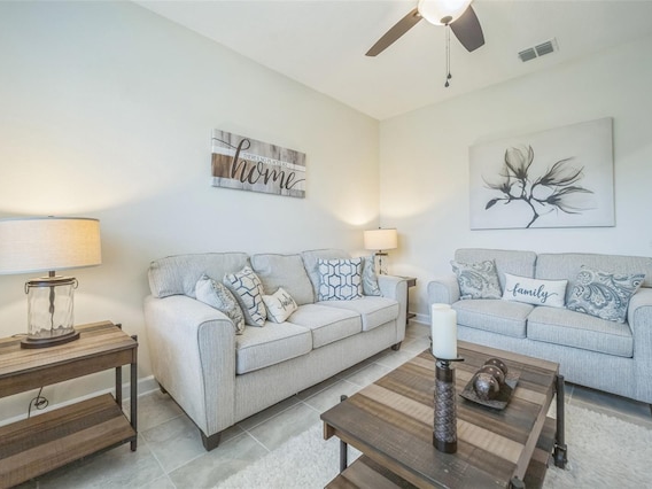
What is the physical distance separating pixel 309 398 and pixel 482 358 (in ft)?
3.73

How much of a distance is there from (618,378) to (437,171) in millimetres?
2540

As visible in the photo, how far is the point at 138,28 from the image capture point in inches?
84.2

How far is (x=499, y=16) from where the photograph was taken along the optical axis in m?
2.26

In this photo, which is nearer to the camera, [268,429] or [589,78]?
[268,429]

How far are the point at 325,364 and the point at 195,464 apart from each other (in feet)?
3.11

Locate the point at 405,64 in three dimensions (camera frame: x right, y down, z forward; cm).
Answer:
(75, -169, 288)

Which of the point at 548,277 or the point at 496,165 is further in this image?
the point at 496,165

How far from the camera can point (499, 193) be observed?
3.26m

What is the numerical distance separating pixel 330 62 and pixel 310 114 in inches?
23.6

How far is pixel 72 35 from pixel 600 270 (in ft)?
13.6

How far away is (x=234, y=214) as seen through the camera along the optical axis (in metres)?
2.70

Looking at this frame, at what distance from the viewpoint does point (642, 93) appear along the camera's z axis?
257cm

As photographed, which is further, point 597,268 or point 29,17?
point 597,268

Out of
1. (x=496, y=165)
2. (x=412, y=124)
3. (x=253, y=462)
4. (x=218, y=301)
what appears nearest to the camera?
(x=253, y=462)

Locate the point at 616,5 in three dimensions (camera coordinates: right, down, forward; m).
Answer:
(2.06, -1.70, 2.19)

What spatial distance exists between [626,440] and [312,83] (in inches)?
143

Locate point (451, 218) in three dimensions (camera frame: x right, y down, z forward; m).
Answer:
(1.48, -0.31, 3.63)

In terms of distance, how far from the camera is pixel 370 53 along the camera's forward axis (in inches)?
85.2

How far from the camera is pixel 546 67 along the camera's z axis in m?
2.97

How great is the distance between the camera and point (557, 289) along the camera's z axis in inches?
101

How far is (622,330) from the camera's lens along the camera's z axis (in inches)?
78.9

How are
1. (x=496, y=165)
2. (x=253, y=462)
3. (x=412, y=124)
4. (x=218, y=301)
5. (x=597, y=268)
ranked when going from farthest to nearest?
1. (x=412, y=124)
2. (x=496, y=165)
3. (x=597, y=268)
4. (x=218, y=301)
5. (x=253, y=462)
